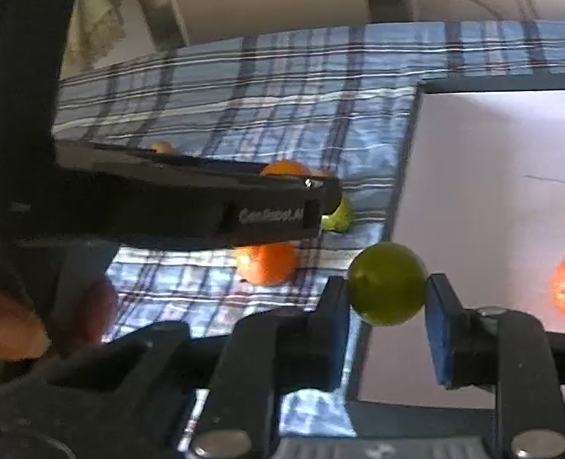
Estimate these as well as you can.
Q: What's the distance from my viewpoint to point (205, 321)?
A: The distance from the camera to point (205, 321) is 0.344 m.
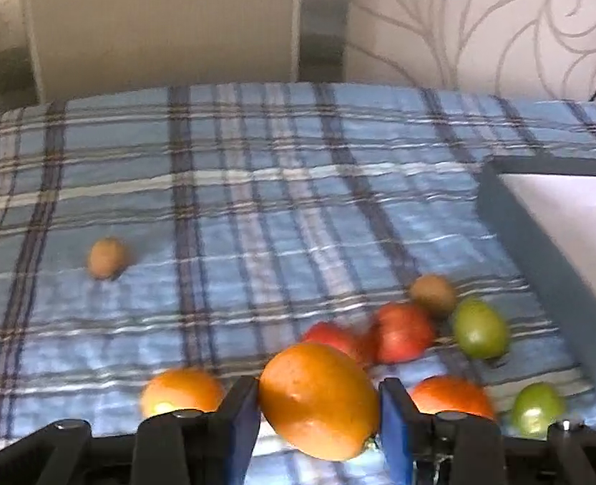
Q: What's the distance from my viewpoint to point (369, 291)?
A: The distance from the camera to point (369, 291) is 0.300 m.
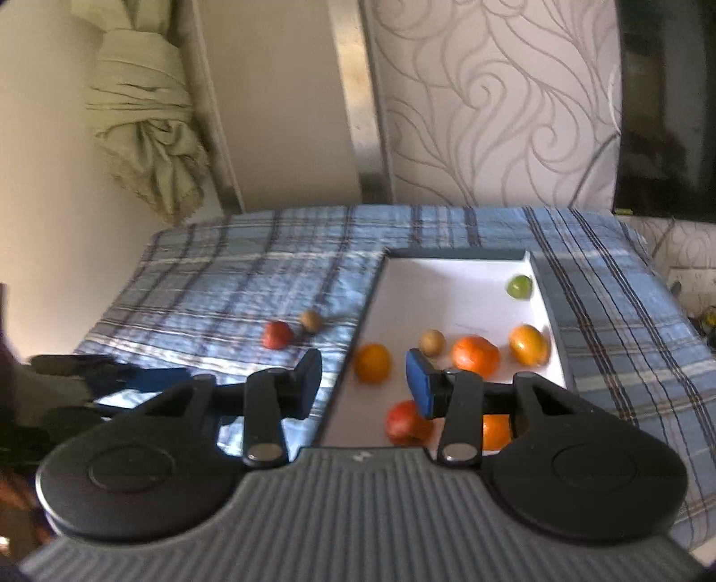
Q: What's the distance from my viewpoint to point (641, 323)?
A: The distance from the camera to point (641, 323) is 0.264 m.
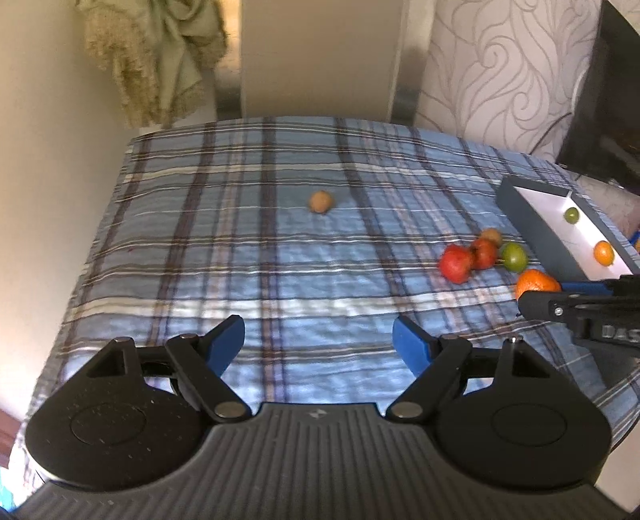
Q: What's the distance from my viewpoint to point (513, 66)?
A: The distance from the camera to point (513, 66) is 0.488 m.
